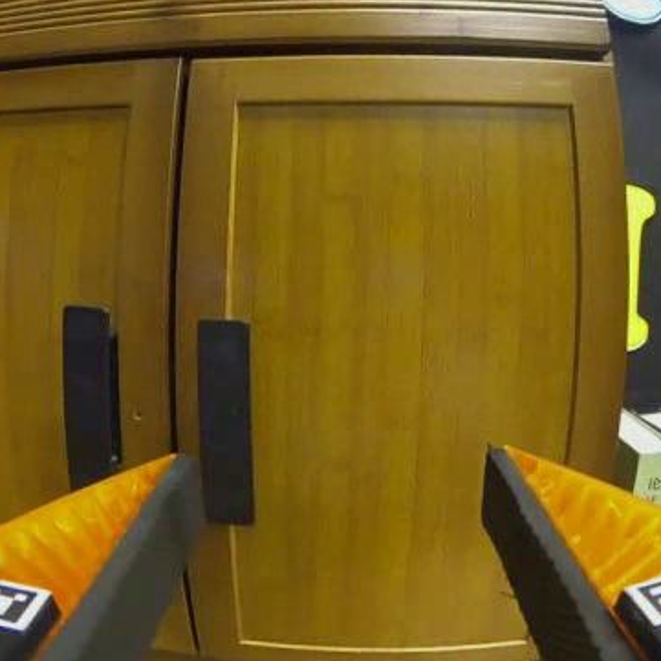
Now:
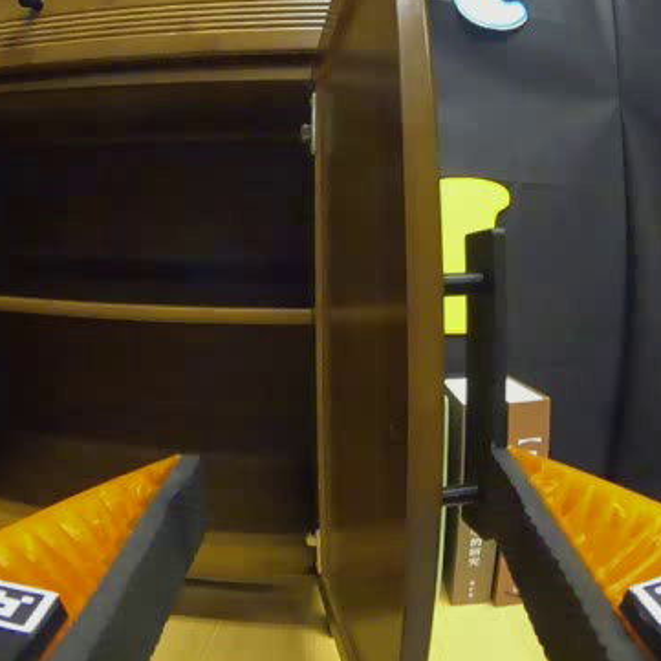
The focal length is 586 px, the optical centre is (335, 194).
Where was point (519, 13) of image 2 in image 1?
[657, 7]
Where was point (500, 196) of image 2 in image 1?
[647, 203]
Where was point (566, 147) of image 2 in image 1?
out of view
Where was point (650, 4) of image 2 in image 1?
out of view
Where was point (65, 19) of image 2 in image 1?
out of view
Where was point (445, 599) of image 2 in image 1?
hidden
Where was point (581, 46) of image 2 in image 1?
out of view
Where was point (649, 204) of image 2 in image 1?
out of view
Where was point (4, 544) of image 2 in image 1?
on the gripper
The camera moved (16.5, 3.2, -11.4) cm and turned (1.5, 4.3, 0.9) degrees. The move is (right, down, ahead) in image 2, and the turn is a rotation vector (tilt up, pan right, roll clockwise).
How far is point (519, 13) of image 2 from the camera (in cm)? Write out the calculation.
Same point in image 1: (657, 7)
Lens distortion: too large to triangulate
Depth ≈ 116.9 cm
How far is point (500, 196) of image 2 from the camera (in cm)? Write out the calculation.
Same point in image 1: (647, 203)
Lens distortion: too large to triangulate
Depth ≈ 110.9 cm
